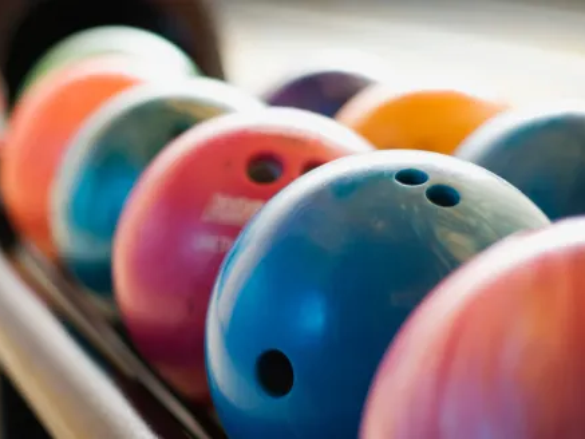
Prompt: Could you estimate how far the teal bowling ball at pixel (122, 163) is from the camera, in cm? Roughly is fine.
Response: about 155 cm

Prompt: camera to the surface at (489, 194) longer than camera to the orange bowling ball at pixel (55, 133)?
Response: no

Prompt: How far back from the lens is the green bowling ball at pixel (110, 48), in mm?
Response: about 1929 mm

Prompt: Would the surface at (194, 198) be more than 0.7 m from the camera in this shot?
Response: yes

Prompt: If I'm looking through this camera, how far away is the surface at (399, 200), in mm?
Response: about 1195 mm

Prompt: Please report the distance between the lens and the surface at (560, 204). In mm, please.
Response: about 1358 mm

